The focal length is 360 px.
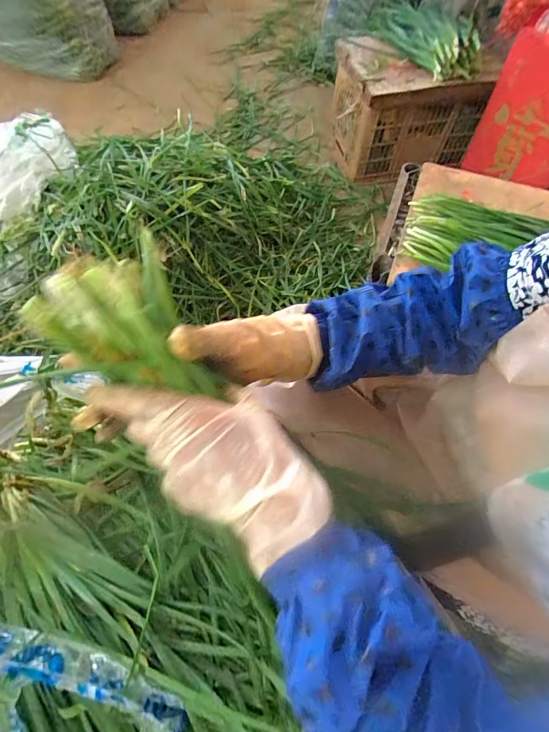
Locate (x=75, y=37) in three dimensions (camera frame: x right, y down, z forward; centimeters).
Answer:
(-80.3, -132.5, 143.8)

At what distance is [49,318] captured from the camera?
23.9 cm

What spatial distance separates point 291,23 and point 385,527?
2495 mm

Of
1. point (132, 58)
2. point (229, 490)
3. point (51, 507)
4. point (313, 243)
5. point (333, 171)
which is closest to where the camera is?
point (229, 490)

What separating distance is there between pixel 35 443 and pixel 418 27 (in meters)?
1.489

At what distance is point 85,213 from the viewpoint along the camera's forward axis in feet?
2.630

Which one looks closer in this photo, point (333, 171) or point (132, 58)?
point (333, 171)

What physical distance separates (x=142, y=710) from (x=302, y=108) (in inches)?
71.06

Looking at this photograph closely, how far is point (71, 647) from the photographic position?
0.290m

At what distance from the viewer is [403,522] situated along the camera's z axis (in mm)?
350

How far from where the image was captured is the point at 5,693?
259mm

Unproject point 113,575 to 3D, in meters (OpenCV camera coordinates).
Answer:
(-0.148, 0.192, 0.327)

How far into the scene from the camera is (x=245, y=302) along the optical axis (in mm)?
885

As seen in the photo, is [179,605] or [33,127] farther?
[33,127]

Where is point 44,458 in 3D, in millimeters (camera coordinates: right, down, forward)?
(-285, 115, 443)

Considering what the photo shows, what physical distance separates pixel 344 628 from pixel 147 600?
0.211 metres

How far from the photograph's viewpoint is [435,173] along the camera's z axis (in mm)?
780

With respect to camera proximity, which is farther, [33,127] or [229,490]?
[33,127]

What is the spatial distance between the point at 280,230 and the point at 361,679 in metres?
0.992

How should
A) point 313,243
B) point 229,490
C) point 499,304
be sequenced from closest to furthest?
point 229,490
point 499,304
point 313,243

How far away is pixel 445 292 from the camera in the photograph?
324 mm

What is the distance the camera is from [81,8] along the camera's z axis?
1.394 m

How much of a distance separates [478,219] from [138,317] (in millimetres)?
697
